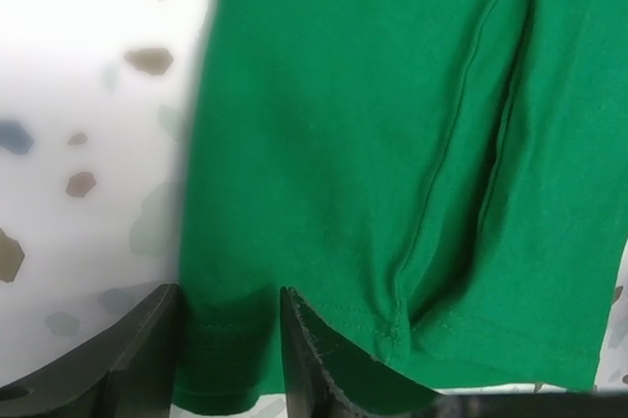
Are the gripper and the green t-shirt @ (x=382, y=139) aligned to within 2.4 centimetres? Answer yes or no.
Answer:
No
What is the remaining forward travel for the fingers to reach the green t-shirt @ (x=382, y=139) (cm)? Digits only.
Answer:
5.4
